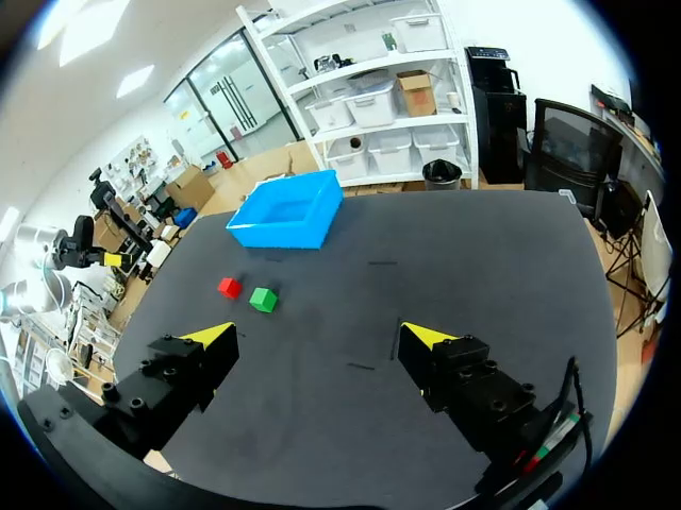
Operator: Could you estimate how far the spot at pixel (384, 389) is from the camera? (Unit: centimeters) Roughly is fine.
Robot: 22
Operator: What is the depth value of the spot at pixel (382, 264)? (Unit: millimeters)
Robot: 342
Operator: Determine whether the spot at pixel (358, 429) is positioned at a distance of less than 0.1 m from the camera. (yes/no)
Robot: no
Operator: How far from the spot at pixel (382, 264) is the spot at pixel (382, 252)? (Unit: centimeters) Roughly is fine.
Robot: 2
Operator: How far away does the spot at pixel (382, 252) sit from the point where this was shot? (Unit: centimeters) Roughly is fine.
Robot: 36
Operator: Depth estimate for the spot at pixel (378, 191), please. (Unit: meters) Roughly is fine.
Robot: 1.61
